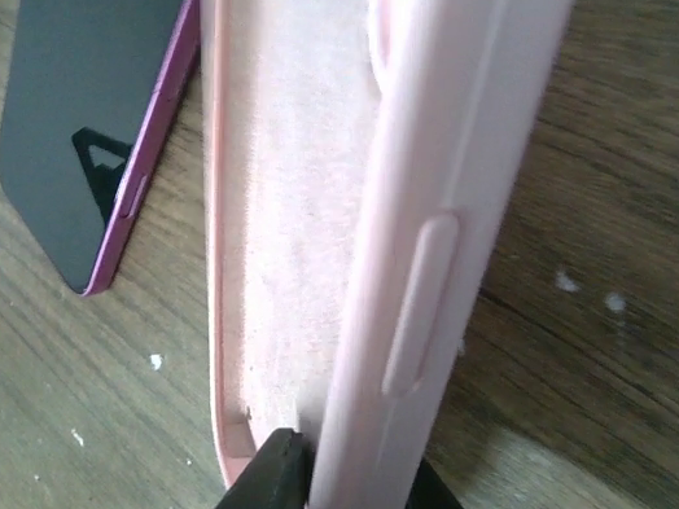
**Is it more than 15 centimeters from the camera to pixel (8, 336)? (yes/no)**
yes

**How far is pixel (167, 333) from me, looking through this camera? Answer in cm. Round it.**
around 16 centimeters

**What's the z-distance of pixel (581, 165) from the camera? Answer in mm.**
around 85 millimeters

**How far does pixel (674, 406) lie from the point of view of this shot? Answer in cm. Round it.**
around 8 centimeters

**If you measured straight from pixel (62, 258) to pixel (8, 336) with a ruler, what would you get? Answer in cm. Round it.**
around 9 centimeters

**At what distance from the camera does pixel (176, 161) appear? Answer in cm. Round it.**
around 14 centimeters

